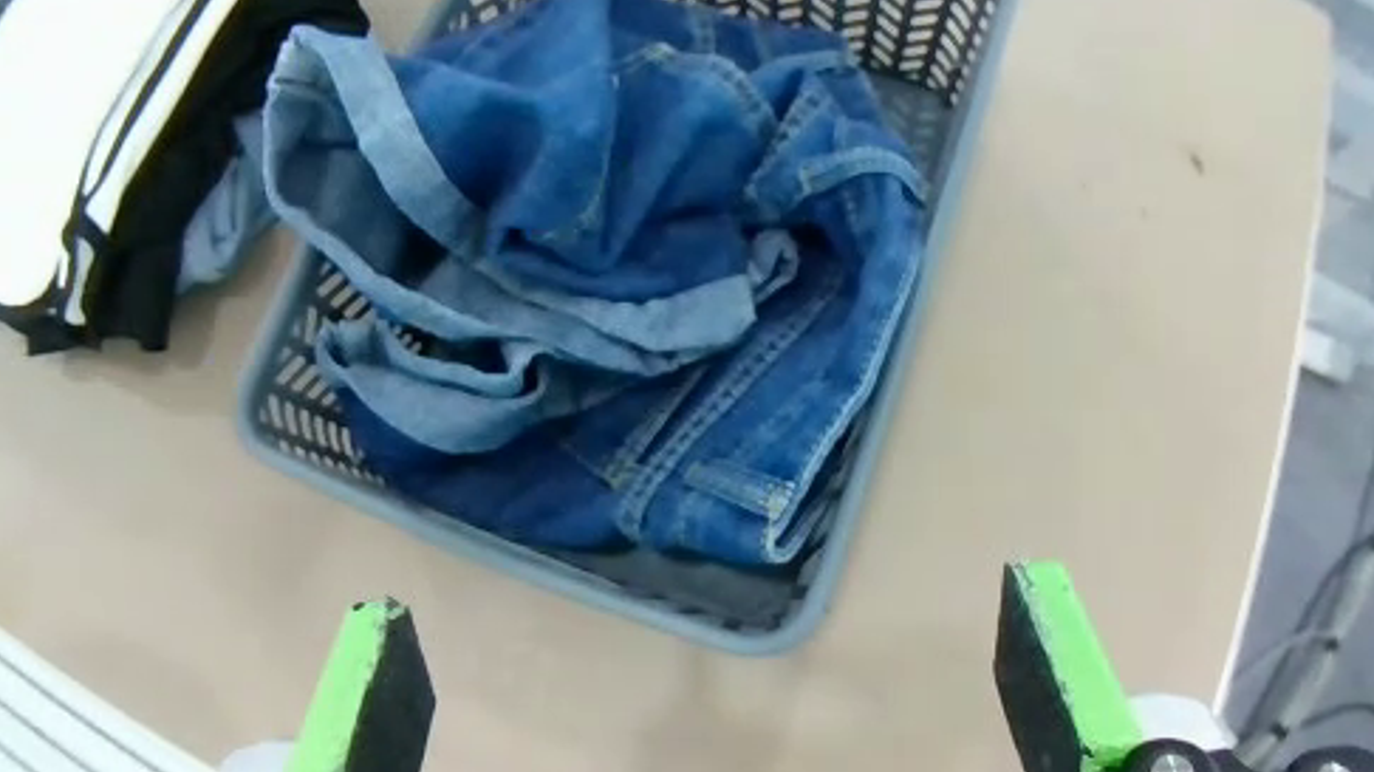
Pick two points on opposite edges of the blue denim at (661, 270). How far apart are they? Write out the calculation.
Real size: about 20.5 cm
Endpoints: (310, 242), (907, 290)
Apparent size = sqrt((907 - 310)^2 + (290 - 242)^2) = 599 px
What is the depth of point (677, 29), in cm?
47.2
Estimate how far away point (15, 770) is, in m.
0.413
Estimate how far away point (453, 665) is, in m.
0.433
